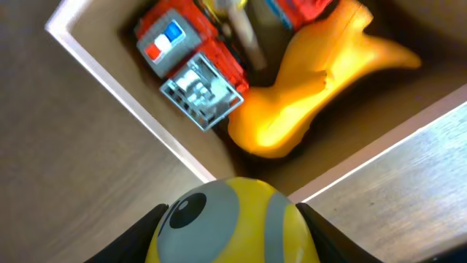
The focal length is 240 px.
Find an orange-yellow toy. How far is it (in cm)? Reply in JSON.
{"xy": [334, 54], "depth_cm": 17.1}
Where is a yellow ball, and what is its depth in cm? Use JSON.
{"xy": [232, 222], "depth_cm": 6.9}
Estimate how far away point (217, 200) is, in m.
0.078
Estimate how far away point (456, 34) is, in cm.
14.7
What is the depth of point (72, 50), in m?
0.143
